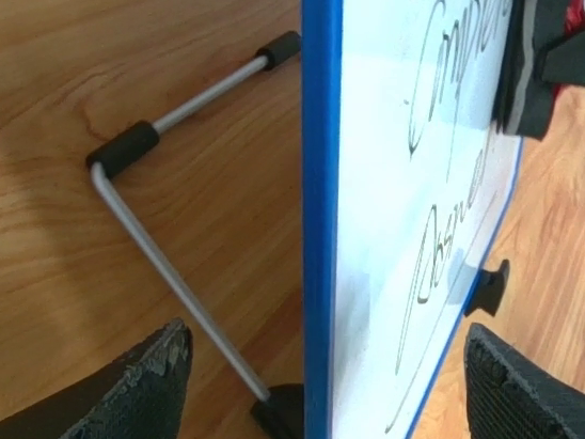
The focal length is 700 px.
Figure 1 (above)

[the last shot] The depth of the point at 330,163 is 0.120m.
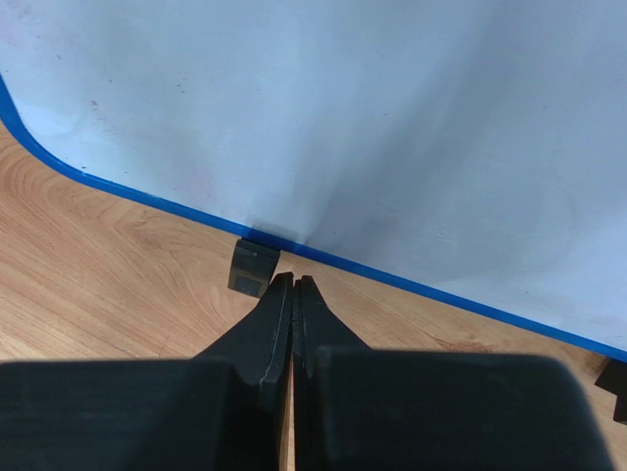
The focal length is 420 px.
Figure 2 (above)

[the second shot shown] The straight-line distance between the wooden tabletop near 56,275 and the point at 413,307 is 0.144m.
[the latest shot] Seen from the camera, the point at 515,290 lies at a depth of 0.147m.
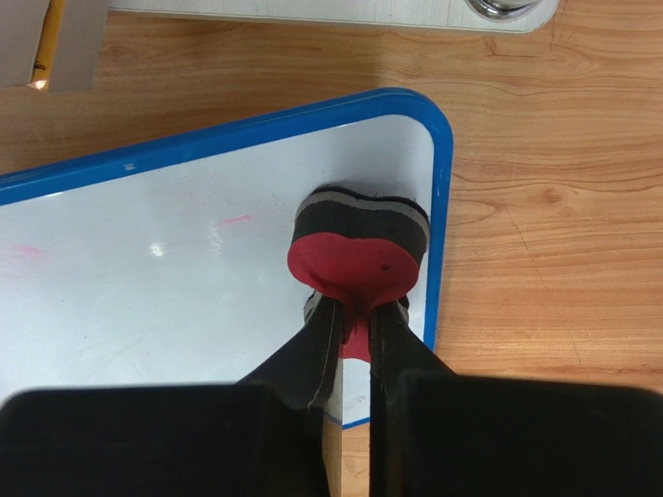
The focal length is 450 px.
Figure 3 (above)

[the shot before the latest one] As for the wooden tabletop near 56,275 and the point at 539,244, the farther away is the wooden tabletop near 56,275.
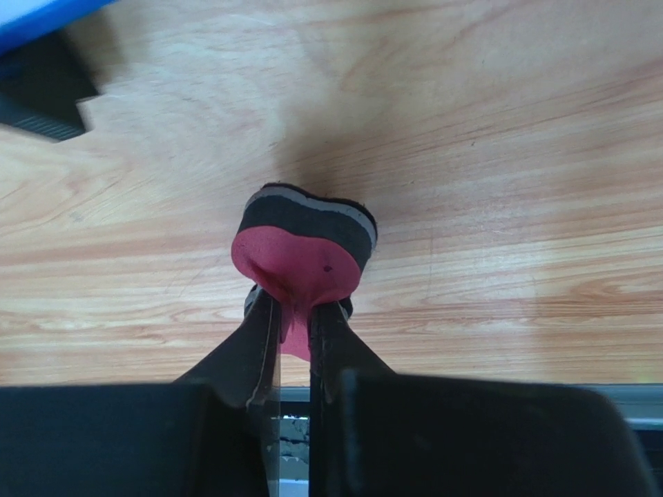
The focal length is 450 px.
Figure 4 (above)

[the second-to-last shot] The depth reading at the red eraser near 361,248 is 0.115m.
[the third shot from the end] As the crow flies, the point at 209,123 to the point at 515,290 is 0.114m.
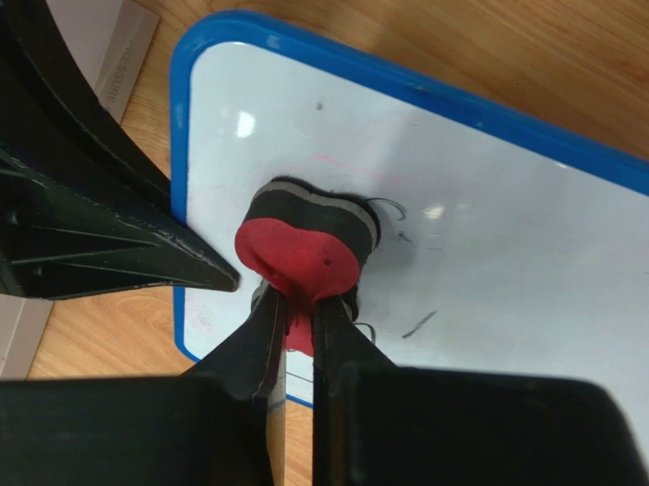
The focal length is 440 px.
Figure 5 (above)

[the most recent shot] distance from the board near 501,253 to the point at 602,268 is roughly 0.025m
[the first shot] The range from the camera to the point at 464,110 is 0.220m.
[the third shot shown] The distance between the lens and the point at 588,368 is 0.268m.
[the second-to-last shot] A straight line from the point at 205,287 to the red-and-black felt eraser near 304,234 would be 0.097m long.
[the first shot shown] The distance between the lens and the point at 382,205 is 0.155m.
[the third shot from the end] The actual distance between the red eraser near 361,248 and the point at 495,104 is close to 0.142m.
